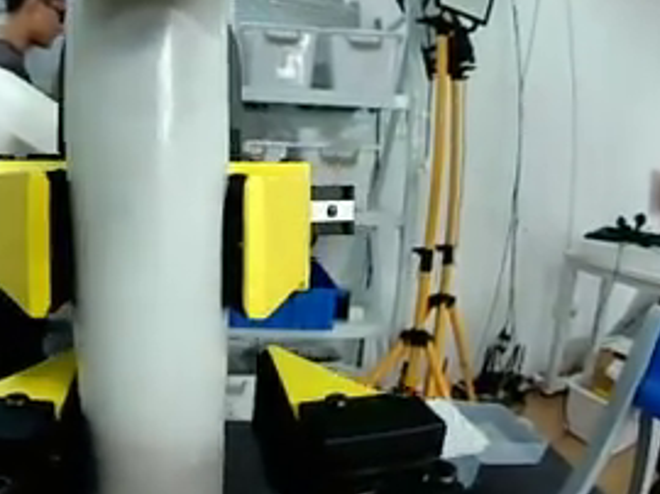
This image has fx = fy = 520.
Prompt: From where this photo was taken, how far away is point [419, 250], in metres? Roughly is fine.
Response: 1.8

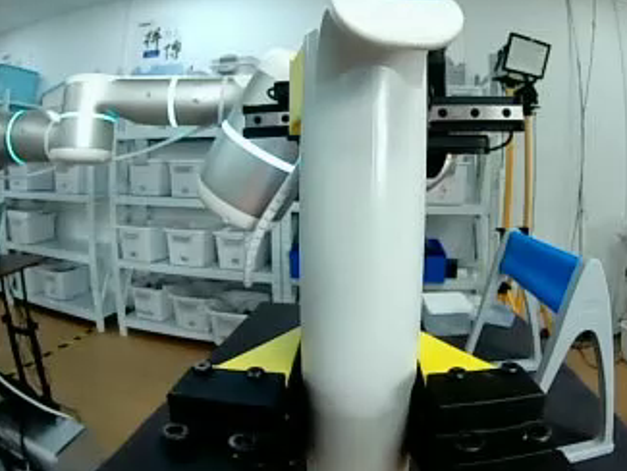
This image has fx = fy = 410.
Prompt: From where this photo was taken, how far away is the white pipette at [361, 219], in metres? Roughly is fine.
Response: 0.1

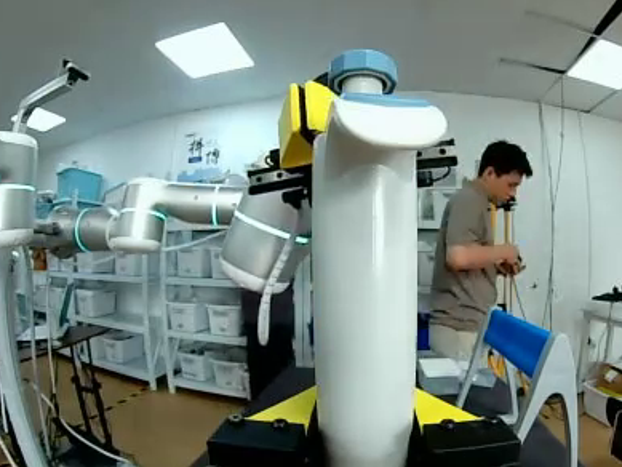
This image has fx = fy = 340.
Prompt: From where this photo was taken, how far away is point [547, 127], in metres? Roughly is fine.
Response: 2.4

